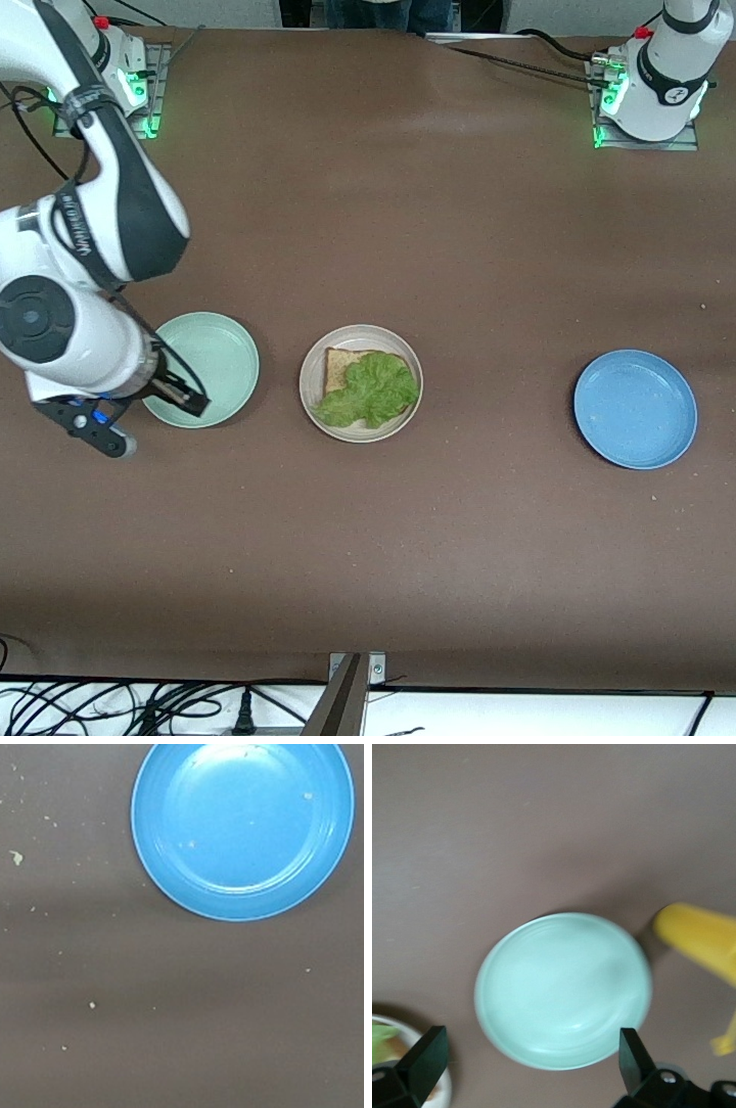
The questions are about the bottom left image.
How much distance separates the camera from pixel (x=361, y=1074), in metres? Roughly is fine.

0.63 m, roughly.

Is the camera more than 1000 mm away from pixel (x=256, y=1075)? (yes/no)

No.

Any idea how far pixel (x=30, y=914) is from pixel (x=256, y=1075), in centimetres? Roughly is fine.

Close to 29 cm.

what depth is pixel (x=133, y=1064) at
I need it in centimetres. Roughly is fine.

Approximately 61 cm.

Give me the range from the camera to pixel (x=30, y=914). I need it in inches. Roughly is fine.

Pixel (x=30, y=914) sits about 22 in away.

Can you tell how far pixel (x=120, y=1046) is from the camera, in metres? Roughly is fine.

It's 0.60 m away.

